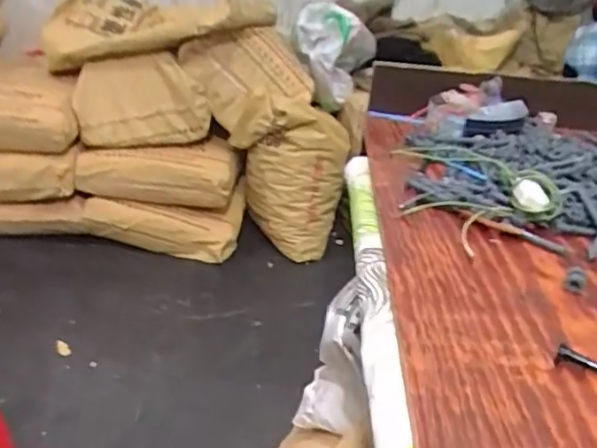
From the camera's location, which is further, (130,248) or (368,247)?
(130,248)

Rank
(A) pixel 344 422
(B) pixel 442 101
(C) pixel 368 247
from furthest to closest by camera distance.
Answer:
(B) pixel 442 101
(A) pixel 344 422
(C) pixel 368 247

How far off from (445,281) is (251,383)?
1002 millimetres

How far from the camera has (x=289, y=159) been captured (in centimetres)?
184.2

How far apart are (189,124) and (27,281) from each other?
0.668 metres

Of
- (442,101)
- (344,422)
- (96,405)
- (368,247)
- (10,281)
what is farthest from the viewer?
(10,281)

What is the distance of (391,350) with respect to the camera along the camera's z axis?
625 millimetres

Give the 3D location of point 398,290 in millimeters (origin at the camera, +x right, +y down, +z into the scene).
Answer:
(117, 79, 692)

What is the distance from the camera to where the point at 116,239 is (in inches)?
75.82

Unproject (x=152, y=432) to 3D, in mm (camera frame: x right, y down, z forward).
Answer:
(-341, 489, 1379)

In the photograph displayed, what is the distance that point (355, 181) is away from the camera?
991 millimetres

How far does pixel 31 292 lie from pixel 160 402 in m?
0.538

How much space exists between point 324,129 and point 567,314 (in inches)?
48.40

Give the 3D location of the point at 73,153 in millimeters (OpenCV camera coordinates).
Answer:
(-697, -218, 1819)

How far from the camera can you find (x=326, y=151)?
73.13 inches

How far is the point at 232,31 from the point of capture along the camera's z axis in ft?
5.351

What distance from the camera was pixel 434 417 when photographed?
1.767ft

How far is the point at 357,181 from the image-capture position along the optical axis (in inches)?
38.91

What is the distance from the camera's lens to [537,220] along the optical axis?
84.5cm

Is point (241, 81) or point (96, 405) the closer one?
point (96, 405)

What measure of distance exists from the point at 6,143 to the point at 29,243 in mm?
317

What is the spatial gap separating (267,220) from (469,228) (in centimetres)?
116.5

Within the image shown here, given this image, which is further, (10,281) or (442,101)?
(10,281)
